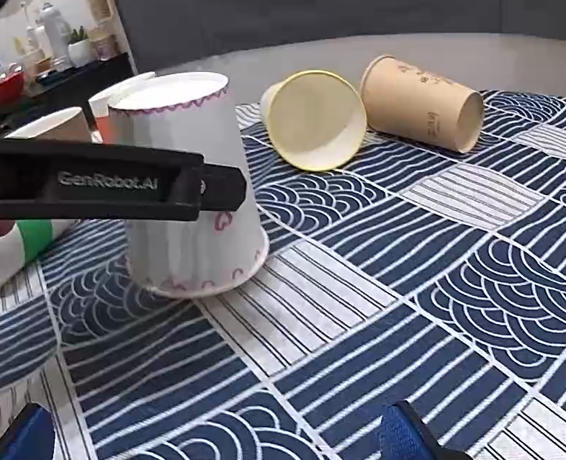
How far would I have to move to get from the surface at x=277, y=30 to the surface at x=501, y=429 in a straight line? Answer in cm. No need to be exact.
approx. 99 centimetres
What distance is there between the surface at x=508, y=418 and the surface at x=42, y=390? Answer in cm. No need to be exact.
approx. 20 centimetres
Please report the distance between the lens and the surface at x=42, y=390. Answer in cm. No need to be exact.
approx. 17 centimetres
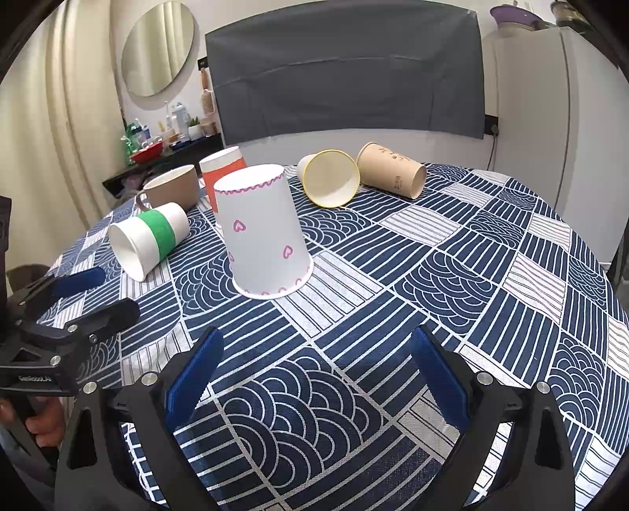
How far would I have to move to get from the surface at x=121, y=358 to the surface at x=412, y=219 in a straight line? Answer in cm. No need to be exact.
approx. 34 centimetres
What distance is there between the surface at x=365, y=430 and the surface at x=174, y=258? Answer in cm. No need to be exact.
approx. 27 centimetres
Please report the distance between the lens and the surface at x=365, y=430. Answer in cm. No need to be exact.
approx. 10 centimetres
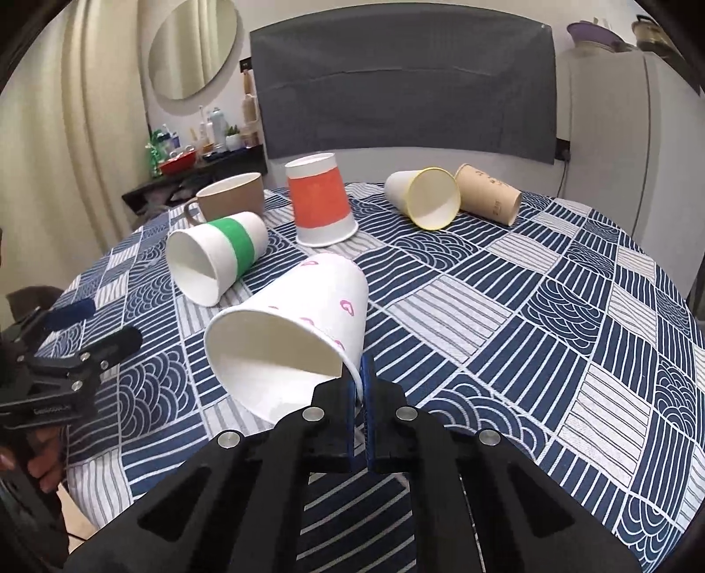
How far would I have to move to get from the surface at x=311, y=440 to the surface at x=309, y=516 in a straight line? Answer in cm. No need to be exact.
approx. 6 centimetres
What distance is there between the surface at x=472, y=102 and the surface at x=319, y=435? Answer in cm. No need to be exact.
approx. 104 centimetres
Please report the distance between the lens and the surface at x=311, y=440. Answer in cm. No need to be exact.
approx. 7 centimetres
